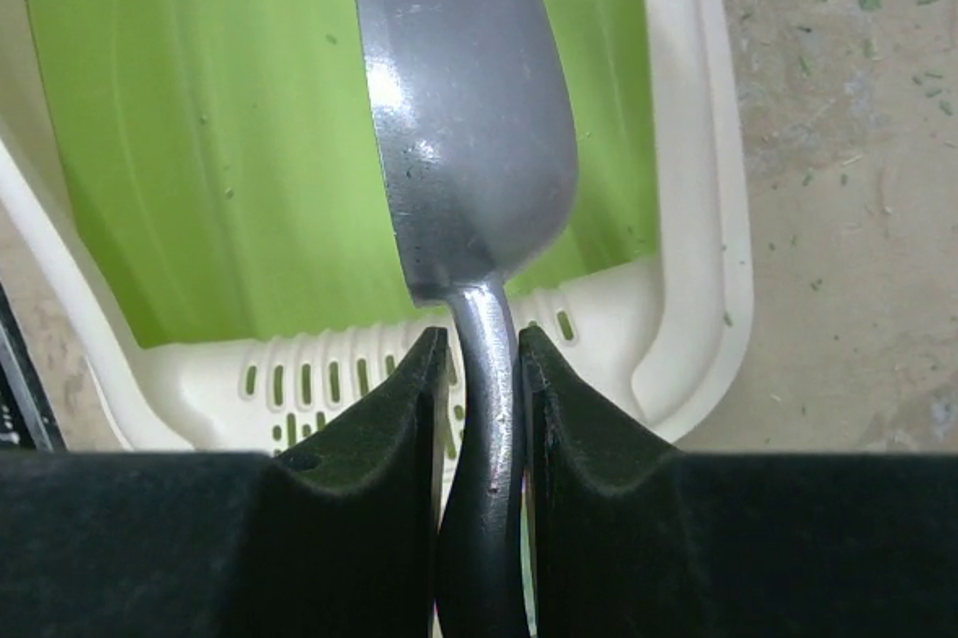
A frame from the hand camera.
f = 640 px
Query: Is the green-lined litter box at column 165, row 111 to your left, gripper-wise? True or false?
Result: true
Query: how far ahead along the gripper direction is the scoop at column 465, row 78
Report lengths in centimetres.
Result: about 1.7 cm
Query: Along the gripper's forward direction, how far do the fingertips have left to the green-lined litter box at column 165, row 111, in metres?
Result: about 0.198 m
